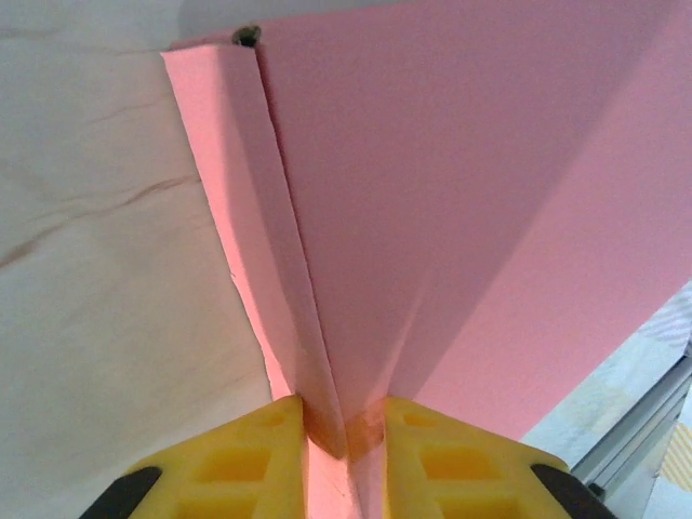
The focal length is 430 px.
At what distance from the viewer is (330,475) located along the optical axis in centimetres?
9.5

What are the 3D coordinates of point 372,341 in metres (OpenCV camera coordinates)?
(0.006, 0.016, 0.083)

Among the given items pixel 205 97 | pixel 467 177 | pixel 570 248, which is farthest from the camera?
pixel 570 248

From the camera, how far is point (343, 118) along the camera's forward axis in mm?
65

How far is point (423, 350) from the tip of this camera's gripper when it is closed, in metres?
0.023

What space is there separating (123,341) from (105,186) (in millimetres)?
29

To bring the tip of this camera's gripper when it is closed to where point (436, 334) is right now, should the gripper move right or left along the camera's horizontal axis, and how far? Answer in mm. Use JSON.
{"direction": "right", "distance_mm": 21}

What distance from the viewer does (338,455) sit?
88 mm

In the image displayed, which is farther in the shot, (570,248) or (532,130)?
(570,248)

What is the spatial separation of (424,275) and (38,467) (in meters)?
0.081

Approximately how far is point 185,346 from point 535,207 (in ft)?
0.276

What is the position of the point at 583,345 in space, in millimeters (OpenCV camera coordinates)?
(83, 29, 143)

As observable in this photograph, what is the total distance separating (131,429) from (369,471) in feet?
0.169

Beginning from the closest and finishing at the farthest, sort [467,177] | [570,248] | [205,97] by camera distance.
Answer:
[205,97] < [467,177] < [570,248]

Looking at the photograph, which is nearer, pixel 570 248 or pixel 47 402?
pixel 47 402

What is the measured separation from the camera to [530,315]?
114 millimetres

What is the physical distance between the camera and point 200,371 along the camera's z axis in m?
0.091

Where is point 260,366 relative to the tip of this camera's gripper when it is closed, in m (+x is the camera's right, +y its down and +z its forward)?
(-0.020, -0.010, 0.008)

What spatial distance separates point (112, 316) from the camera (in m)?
0.077

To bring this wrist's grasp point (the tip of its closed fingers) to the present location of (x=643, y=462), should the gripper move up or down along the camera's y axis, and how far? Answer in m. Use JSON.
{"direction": "down", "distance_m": 0.174}

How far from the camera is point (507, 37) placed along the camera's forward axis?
3.12 inches

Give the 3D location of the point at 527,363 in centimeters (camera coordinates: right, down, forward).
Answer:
(5.5, 3.0, 12.4)

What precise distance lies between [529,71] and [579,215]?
0.044 metres

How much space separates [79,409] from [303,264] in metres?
0.051

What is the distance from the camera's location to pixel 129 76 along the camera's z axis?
0.219 feet

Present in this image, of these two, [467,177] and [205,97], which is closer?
[205,97]

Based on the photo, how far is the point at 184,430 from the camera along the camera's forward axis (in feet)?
0.307
